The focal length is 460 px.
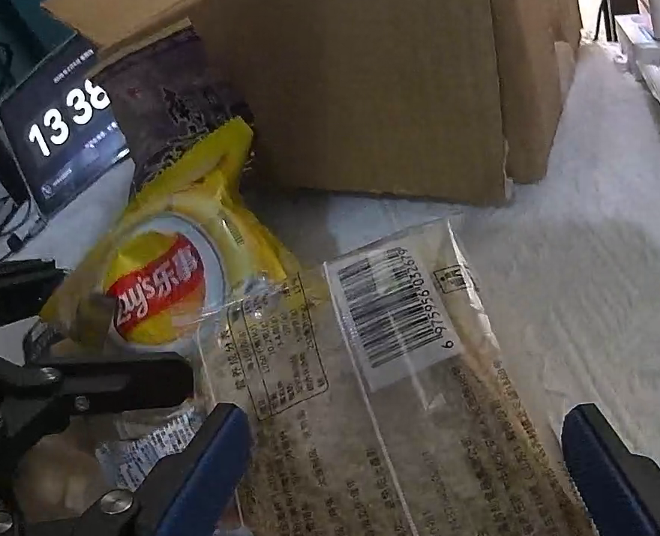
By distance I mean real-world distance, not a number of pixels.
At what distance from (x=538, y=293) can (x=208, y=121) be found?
18.2cm

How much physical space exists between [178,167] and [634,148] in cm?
21.1

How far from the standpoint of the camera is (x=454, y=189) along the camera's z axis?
0.18 metres

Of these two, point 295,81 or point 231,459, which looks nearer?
point 231,459

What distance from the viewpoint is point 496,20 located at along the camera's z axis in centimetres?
13.8

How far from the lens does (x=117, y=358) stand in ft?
0.42

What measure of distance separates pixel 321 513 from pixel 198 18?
0.703 ft

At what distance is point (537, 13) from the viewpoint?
6.39 inches

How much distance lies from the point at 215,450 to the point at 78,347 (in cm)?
10.6

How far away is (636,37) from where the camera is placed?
0.715ft

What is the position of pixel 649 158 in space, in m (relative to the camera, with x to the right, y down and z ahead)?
(0.148, -0.054, 0.177)

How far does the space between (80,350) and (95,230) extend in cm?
25.3

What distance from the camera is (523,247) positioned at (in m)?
0.17

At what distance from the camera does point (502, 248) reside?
0.18 metres

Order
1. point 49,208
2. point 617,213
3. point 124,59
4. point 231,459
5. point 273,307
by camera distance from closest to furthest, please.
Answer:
1. point 231,459
2. point 273,307
3. point 617,213
4. point 124,59
5. point 49,208

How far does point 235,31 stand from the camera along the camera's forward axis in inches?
7.46

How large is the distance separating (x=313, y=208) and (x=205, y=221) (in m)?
0.11

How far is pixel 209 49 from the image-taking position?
0.20 meters

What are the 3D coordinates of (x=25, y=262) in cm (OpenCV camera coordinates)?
(-15.8, -0.4, 20.1)

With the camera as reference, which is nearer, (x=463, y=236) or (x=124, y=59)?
(x=463, y=236)

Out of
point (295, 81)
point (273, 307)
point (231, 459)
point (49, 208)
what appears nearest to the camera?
point (231, 459)

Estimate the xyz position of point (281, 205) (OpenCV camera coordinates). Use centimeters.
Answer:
(-2.8, -3.6, 26.7)

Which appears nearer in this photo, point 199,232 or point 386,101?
point 199,232
